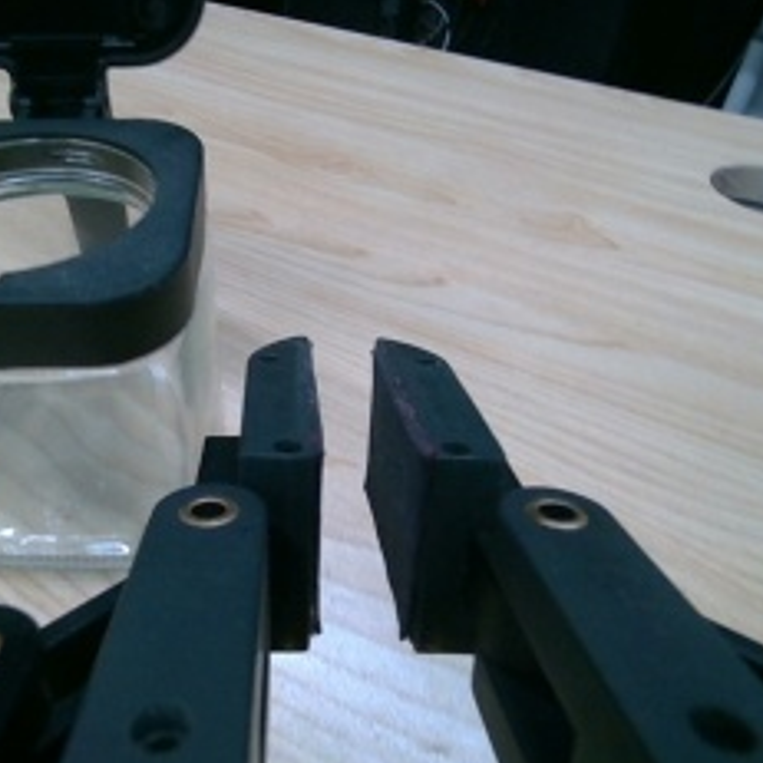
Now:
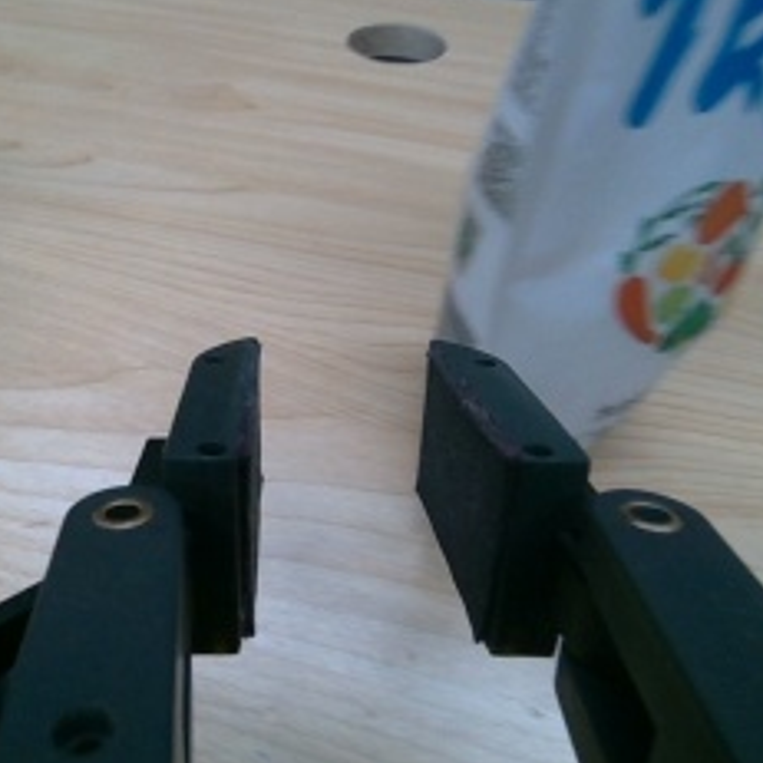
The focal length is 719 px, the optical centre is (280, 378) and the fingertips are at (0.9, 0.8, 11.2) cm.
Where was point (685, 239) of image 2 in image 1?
out of view
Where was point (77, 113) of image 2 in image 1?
[422, 227]
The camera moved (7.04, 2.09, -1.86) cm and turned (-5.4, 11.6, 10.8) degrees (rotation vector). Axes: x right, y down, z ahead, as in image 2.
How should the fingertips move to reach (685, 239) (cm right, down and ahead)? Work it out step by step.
In image 1: out of view, so can't triangulate
Depth ≈ 12.7 cm
Right of the camera = (x - centre x) · depth / focal length = (685 - 280) · 12.7 / 719 = 7.2 cm
Down from the camera = (y - centre y) · depth / focal length = (239 - 378) · 12.7 / 719 = -2.5 cm
From the fingertips = (right, down, depth) - fingertips = (7.2, -2.5, 12.7) - (0.9, 0.8, 11.2) = (6.3, -3.3, 1.5) cm
Between the fingers? no
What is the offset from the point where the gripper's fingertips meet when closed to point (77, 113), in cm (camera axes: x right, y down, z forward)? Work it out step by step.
In image 1: (422, 227)
Lens distortion: small
Corrected for the turn = (422, 227) rotated by (5.4, -11.6, -10.8) degrees = (240, 147)
Disparity in x = 240 - 77 = 163 px
Pixels from centre = 240 - 280 = -40 px
Depth = (focal length · move right - pixels from centre · move ahead) / disparity = (719 · 7.04 - (-40) · (-1.86)) / 163 = (5061.76 - 74.4) / 163 = 4987.36 / 163 = 30.6 cm
Right of the camera = (x - centre x) · depth / focal length = (77 - 280) · 30.6 / 719 = -8.6 cm
Down from the camera = (y - centre y) · depth / focal length = (113 - 378) · 30.6 / 719 = -11.3 cm
From the fingertips = (right, down, depth) - fingertips = (-8.6, -11.3, 30.6) - (0.9, 0.8, 11.2) = (-9.5, -12.1, 19.4) cm
Between the fingers? no
